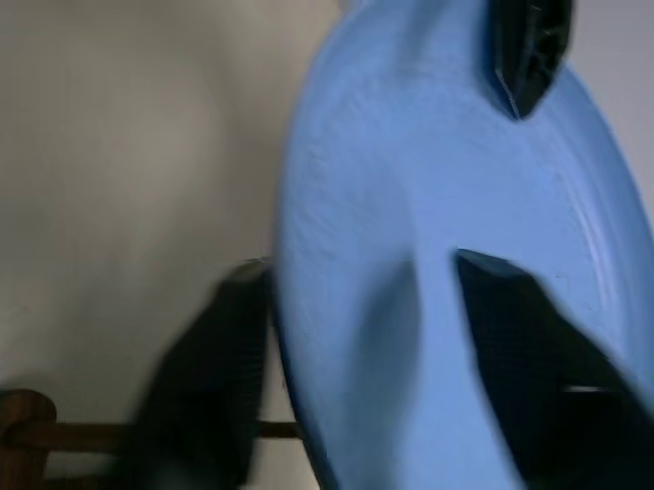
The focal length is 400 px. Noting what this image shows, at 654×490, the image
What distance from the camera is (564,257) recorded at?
17.3cm

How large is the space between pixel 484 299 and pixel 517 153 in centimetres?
10.5

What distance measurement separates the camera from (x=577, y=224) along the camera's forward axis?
0.581 ft

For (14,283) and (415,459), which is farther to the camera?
(14,283)

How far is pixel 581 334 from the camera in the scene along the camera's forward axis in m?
0.070

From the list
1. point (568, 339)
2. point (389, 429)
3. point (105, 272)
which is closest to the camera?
point (568, 339)

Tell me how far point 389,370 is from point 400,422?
0.042ft

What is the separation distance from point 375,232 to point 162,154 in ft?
0.592

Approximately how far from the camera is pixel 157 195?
0.776 feet

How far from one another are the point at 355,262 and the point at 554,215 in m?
0.115

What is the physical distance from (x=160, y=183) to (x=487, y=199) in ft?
0.597

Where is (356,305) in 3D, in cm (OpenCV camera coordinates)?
(0.9, 1.6, 10.5)

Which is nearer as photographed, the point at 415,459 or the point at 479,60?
the point at 415,459

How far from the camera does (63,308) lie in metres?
0.174

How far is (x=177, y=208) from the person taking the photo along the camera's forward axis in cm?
24.7

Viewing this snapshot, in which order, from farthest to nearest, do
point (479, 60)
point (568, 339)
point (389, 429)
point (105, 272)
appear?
point (105, 272) → point (479, 60) → point (389, 429) → point (568, 339)

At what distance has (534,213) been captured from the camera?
0.558 feet

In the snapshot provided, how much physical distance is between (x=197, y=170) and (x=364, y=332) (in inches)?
7.95

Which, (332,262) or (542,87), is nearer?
(332,262)

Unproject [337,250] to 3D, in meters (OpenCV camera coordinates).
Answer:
(0.004, 0.001, 0.105)

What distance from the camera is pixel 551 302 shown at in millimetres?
75

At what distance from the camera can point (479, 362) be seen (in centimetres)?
8.6

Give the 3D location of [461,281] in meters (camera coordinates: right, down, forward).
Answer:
(0.032, 0.008, 0.094)
